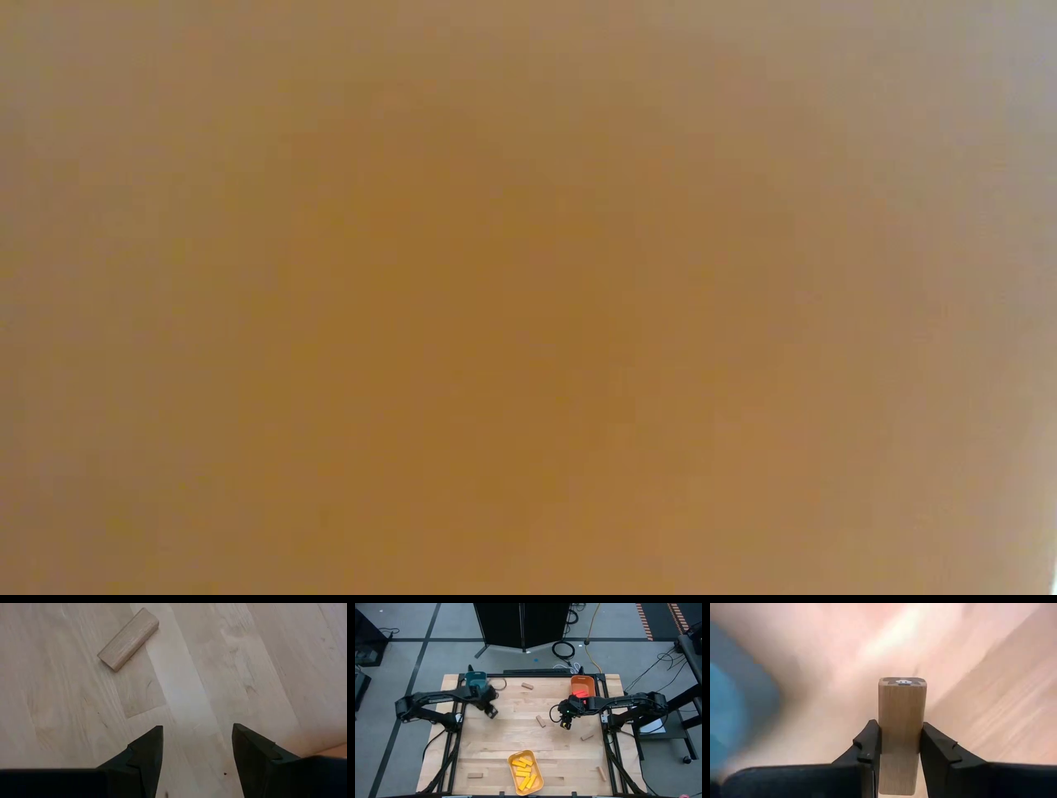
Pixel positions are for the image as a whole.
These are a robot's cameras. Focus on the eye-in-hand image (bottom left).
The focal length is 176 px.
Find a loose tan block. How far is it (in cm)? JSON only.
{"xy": [129, 638], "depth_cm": 19.1}
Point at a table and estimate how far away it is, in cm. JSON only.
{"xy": [244, 667], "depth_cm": 21.2}
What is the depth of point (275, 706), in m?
0.209
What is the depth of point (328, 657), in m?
0.223
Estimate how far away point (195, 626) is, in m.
0.214
